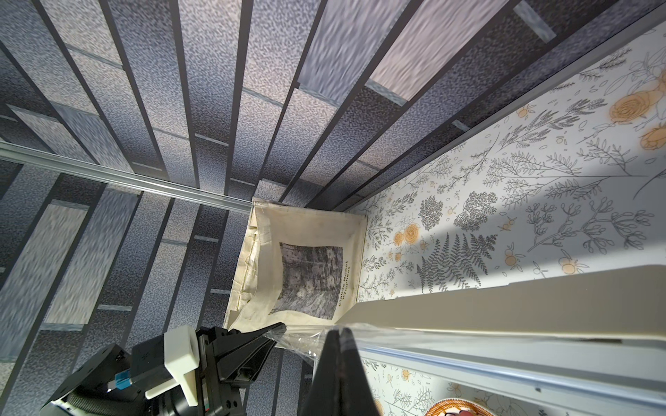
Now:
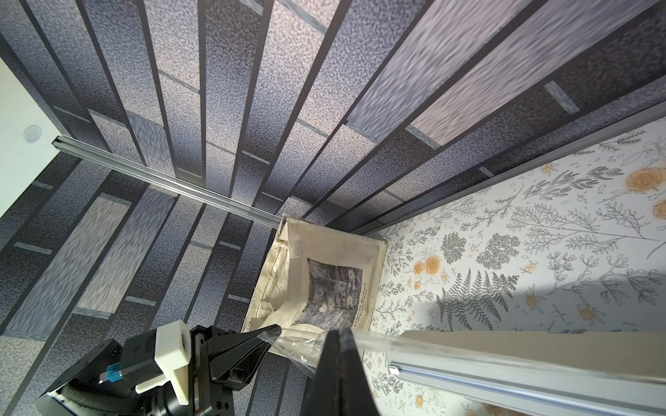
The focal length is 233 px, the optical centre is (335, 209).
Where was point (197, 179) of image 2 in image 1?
[158, 172]
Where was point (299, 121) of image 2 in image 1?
[245, 90]
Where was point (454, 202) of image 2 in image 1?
[429, 164]
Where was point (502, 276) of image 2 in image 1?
[480, 237]
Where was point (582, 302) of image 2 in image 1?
[564, 255]
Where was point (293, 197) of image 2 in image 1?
[265, 180]
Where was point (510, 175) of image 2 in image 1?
[485, 125]
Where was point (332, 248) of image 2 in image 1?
[307, 228]
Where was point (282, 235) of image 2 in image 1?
[253, 221]
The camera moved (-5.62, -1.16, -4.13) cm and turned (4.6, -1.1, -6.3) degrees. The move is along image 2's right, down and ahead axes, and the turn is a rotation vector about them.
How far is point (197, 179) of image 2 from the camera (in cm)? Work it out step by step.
Same point in image 1: (158, 172)
Lens distortion: small
Corrected for the turn = (158, 172) rotated by (-4.6, 1.1, 6.3) degrees = (171, 173)
Shift in x = 171 - 197 = -26 px
Pixels from centre = 171 - 335 = -164 px
Depth = (focal length * move right - pixels from centre * move ahead) / shift = (233 * (-5.62) - (-164) * (-4.13)) / (-26) = (-1309.46 - 677.32) / (-26) = -1986.78 / (-26) = 76.4 cm
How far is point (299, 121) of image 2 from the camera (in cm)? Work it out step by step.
Same point in image 1: (245, 90)
Lens distortion: small, but non-square pixels can throw off triangulation
Estimated depth ≈ 47.0 cm
